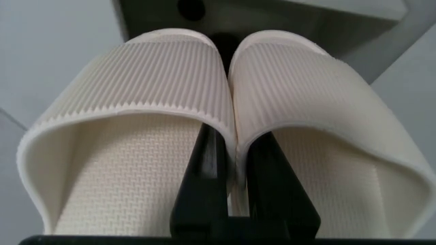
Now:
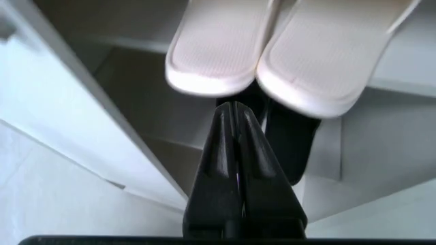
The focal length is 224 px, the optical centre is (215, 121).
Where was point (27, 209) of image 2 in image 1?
out of view
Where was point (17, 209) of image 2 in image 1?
out of view
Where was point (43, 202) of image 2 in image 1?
out of view
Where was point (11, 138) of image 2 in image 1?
out of view
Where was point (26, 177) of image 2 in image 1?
out of view
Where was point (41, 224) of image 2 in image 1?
out of view
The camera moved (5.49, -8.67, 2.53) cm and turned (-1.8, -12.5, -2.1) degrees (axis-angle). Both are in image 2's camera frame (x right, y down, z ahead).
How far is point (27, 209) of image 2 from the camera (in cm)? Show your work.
In image 1: out of view, so can't triangulate
Estimated depth ≈ 76.7 cm
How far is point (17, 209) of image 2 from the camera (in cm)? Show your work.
In image 1: out of view, so can't triangulate
Estimated depth ≈ 77.1 cm
